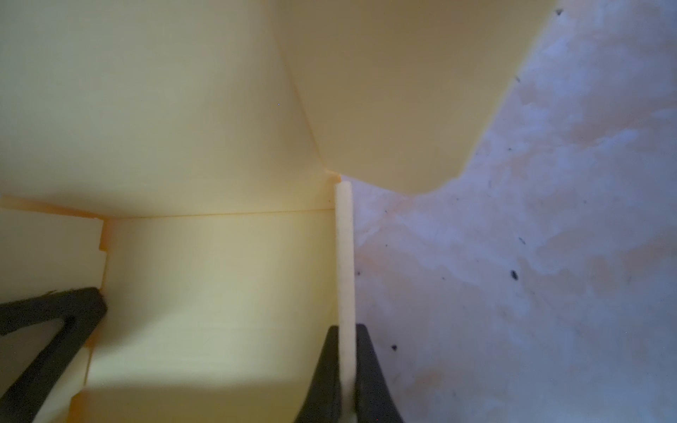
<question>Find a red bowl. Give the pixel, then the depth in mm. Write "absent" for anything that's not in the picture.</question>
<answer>absent</answer>
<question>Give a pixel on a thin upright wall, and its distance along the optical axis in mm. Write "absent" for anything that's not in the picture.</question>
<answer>(344,256), 74 mm</answer>
